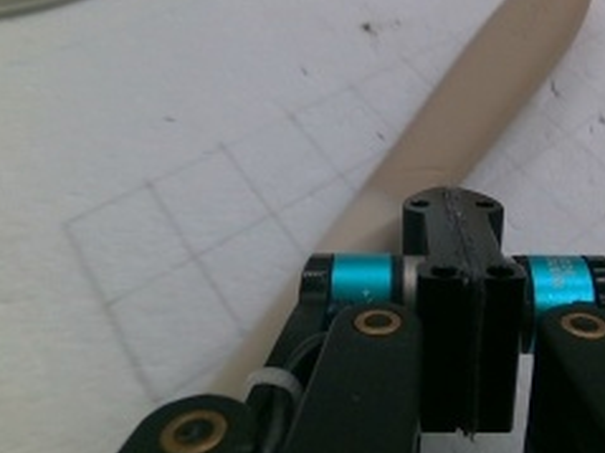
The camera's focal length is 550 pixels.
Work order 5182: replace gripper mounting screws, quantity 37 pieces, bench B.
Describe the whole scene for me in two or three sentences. A black robot gripper with bright blue metallic parts reaches in from the bottom of the view, its jaws closed. Beyond it, a long, smooth beige object lies diagonally across a white surface. The surface has faint grid lines and a few small dark marks.
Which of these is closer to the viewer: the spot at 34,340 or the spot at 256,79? The spot at 34,340
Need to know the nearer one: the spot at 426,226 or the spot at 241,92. The spot at 426,226
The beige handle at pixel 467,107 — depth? 0.138 m
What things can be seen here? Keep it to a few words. Robot gripper, long beige object, white surface with grid lines
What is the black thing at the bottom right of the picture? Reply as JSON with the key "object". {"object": "robot gripper"}
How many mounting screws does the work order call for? The work order calls for 37 pieces.
